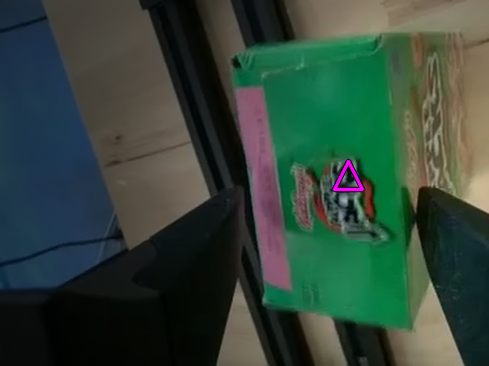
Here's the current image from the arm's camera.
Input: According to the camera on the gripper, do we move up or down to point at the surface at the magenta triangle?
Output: Up
